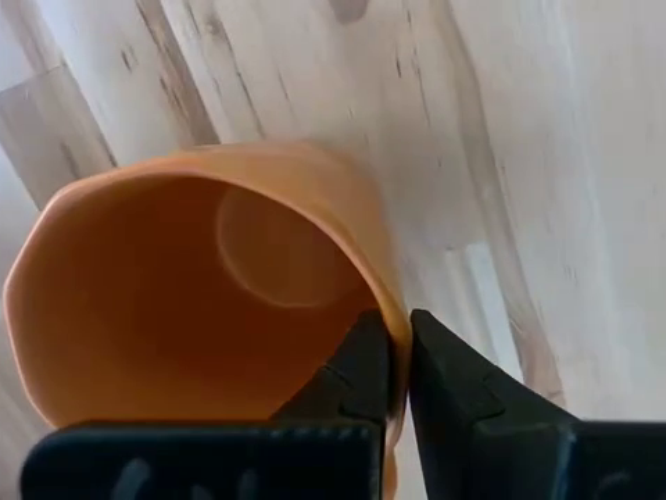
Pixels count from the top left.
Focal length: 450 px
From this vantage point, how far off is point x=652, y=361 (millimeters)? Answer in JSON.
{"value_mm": 186}
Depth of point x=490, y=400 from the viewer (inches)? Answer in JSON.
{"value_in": 2.5}
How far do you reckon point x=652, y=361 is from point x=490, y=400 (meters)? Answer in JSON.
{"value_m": 0.172}
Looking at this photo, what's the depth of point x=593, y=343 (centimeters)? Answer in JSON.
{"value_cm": 18.6}
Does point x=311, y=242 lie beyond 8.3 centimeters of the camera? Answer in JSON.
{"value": true}
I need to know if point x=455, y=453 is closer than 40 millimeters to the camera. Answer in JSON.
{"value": false}
